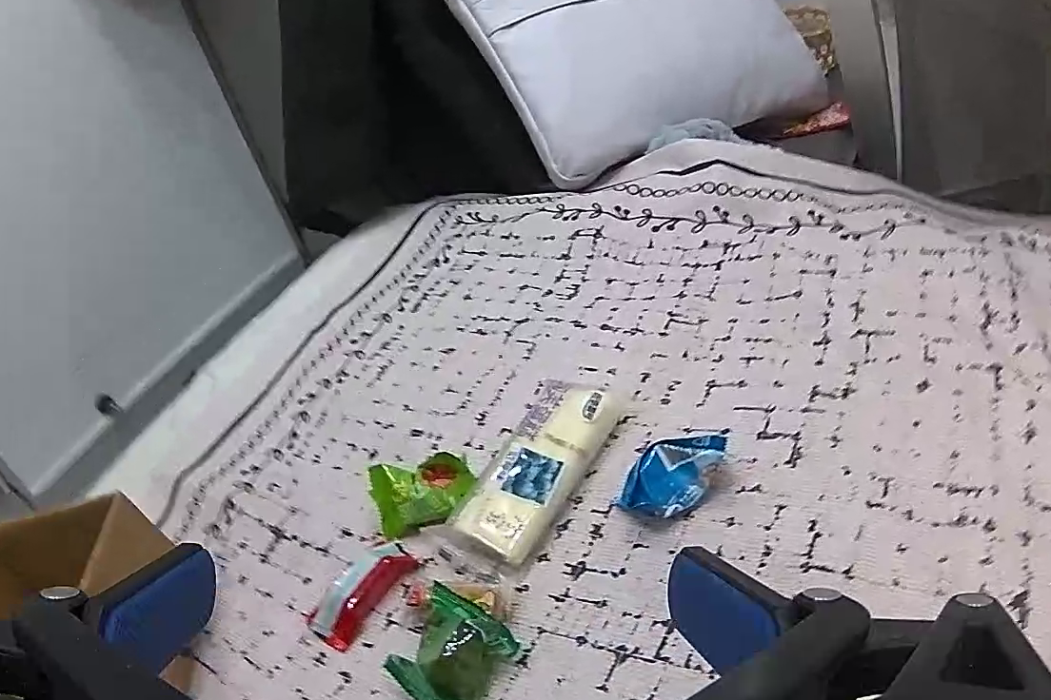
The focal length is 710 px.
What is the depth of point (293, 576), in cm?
40.4
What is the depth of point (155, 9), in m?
1.395
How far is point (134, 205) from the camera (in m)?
1.464
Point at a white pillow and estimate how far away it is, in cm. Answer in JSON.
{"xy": [620, 48], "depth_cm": 60.7}
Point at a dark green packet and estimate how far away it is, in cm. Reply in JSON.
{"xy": [458, 656], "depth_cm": 29.3}
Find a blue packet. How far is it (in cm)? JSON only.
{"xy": [672, 471], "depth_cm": 32.8}
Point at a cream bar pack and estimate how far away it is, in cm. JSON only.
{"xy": [544, 476], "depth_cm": 36.5}
